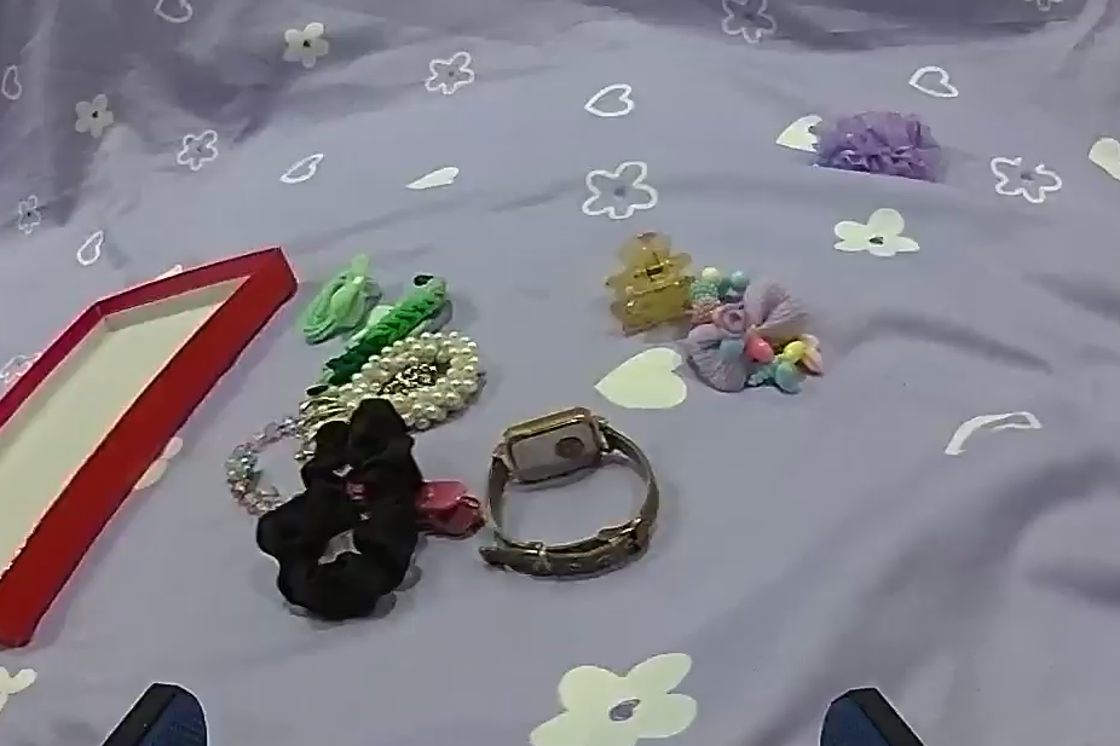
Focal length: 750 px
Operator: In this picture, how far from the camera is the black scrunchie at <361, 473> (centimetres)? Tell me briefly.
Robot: The black scrunchie at <361, 473> sits 26.0 centimetres from the camera.
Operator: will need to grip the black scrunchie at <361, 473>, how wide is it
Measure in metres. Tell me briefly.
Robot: Edge to edge, the black scrunchie at <361, 473> spans 0.071 metres.
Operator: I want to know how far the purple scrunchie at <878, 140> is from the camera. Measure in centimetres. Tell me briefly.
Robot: Along the camera's viewing axis, the purple scrunchie at <878, 140> is 33.3 centimetres out.
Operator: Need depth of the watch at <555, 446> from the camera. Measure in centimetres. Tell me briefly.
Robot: The watch at <555, 446> appears at a camera distance of 26.2 centimetres.
